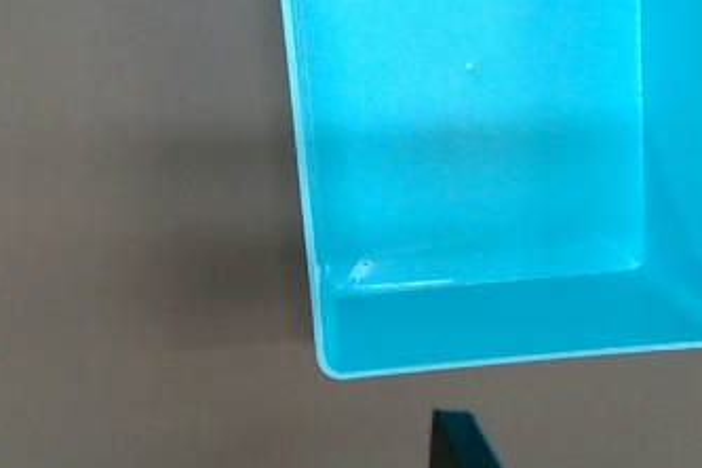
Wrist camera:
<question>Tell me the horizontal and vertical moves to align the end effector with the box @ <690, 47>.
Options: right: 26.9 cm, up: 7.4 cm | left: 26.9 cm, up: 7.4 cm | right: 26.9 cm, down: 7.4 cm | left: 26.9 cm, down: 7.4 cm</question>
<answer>right: 26.9 cm, up: 7.4 cm</answer>
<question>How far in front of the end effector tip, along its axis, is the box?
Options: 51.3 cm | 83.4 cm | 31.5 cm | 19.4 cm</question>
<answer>31.5 cm</answer>
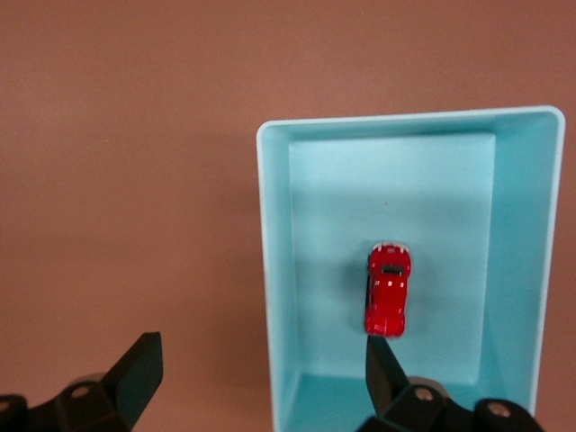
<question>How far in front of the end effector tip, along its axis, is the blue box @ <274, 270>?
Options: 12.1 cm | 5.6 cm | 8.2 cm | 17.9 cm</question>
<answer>17.9 cm</answer>
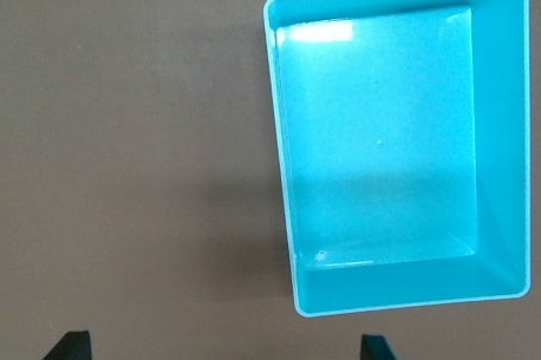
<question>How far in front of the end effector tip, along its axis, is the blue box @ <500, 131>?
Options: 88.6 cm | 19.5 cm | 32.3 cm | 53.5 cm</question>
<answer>32.3 cm</answer>
